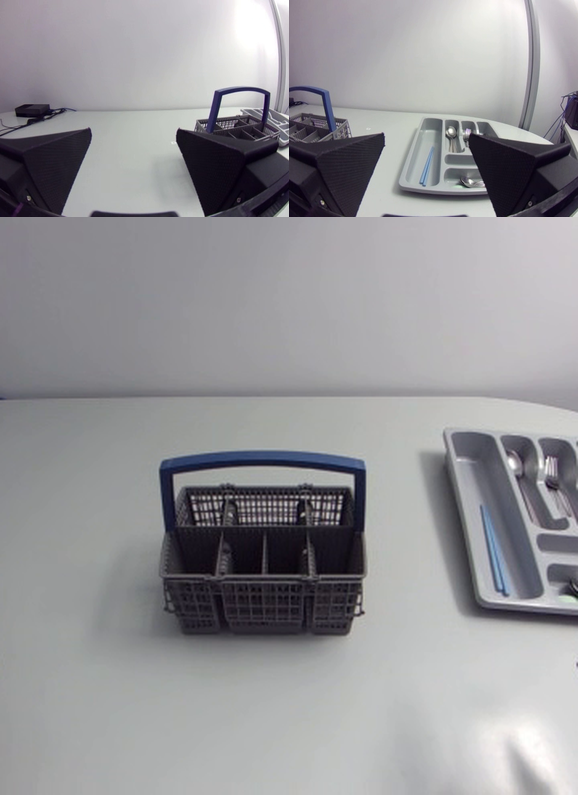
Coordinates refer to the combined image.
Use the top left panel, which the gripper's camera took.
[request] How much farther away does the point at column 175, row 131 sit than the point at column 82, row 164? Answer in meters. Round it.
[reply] 0.22
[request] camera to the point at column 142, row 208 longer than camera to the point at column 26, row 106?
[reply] No.
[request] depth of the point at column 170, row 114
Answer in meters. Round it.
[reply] 0.73
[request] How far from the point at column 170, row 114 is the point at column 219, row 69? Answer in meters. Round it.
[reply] 0.48
